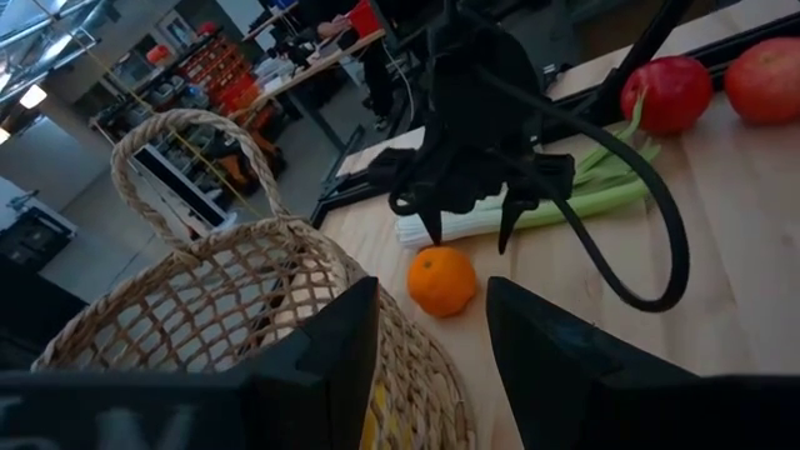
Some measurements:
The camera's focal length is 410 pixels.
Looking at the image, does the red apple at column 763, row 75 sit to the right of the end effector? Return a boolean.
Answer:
true
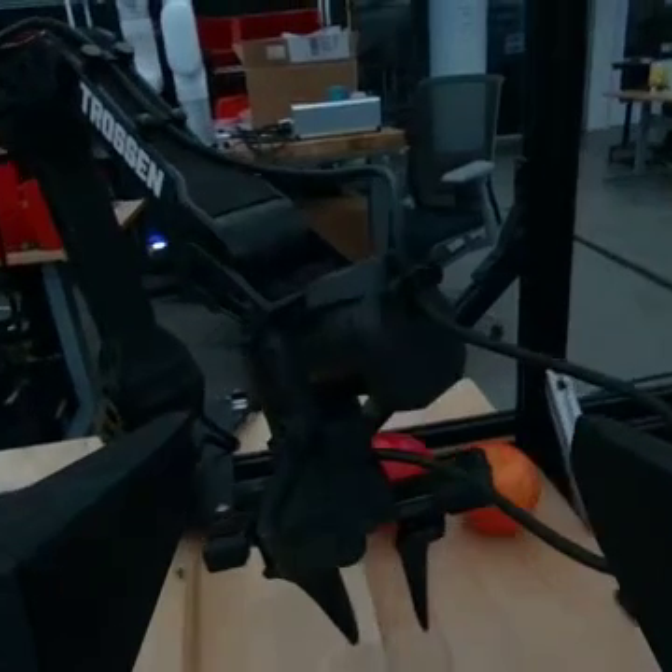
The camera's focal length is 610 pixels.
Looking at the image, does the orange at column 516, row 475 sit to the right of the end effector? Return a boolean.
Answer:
true
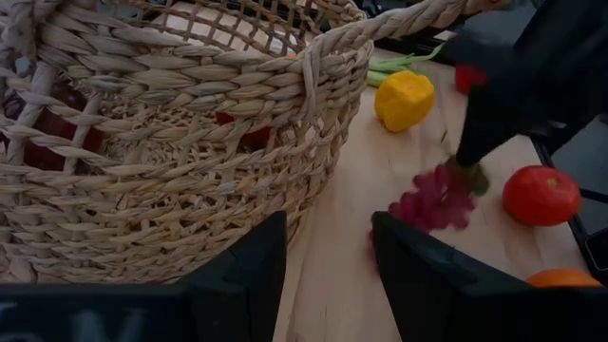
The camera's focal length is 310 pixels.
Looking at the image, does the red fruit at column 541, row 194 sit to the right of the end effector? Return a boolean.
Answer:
true
